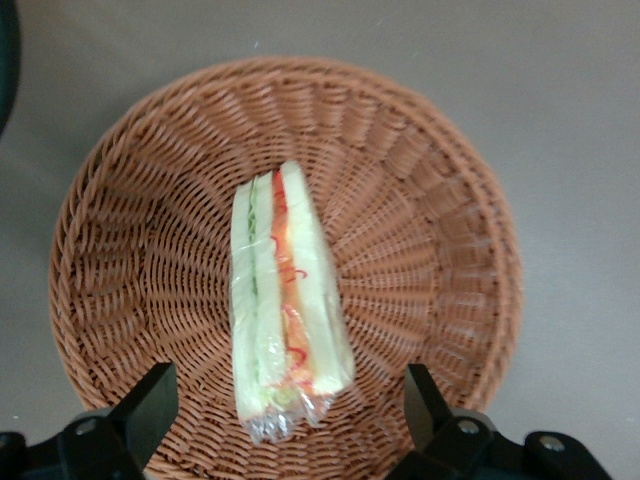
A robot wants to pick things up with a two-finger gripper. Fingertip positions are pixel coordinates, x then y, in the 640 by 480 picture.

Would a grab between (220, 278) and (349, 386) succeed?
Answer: No

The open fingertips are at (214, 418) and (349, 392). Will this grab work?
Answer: No

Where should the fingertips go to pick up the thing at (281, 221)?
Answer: [[205, 356], [367, 309]]

